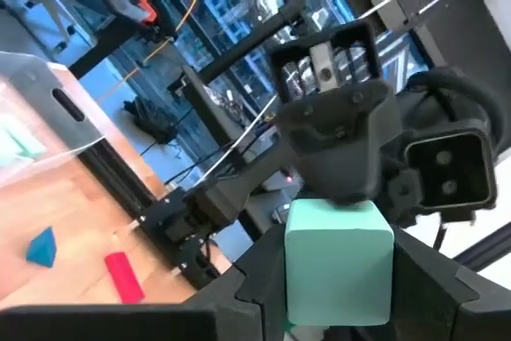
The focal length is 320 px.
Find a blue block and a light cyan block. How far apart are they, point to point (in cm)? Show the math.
Blue block: pixel (41, 251), depth ≈ 37.4 cm
Light cyan block: pixel (338, 238), depth ≈ 8.6 cm
Gap across the image ≈ 32.1 cm
Depth gap = 37.4 - 8.6 = 28.8 cm
Total distance = √(gap across the image² + depth gap²) = √(32.1² + 28.8²) = 43.1 cm
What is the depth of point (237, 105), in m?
1.210
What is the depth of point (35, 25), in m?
2.419
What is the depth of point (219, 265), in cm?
70.3
